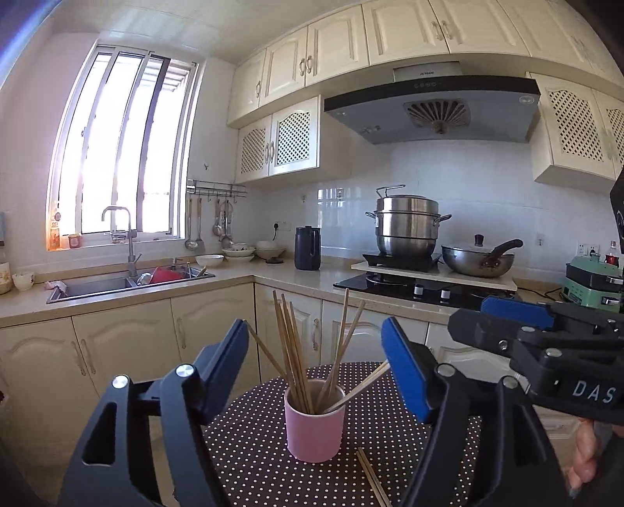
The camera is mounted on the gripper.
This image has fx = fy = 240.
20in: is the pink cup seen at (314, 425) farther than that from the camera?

no

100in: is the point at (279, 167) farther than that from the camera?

no

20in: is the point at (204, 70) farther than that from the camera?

yes

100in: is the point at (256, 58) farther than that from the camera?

no

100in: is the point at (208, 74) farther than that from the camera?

no

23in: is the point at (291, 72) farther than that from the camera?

yes

